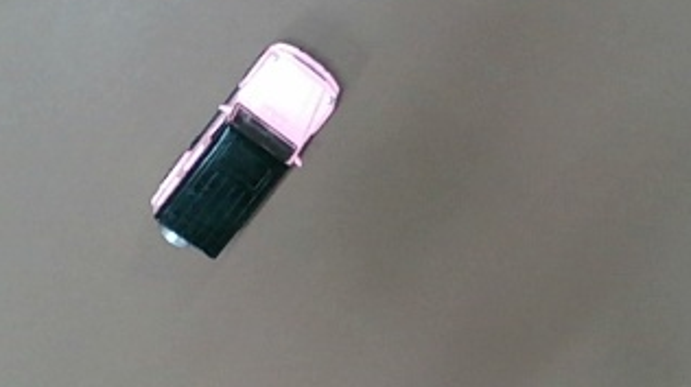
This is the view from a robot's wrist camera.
What width must the gripper clear to close on the jeep?
A: 0.107 m B: 0.054 m
-> B
how long is the jeep actually, not in the image
A: 0.132 m B: 0.062 m C: 0.279 m D: 0.029 m
-> A
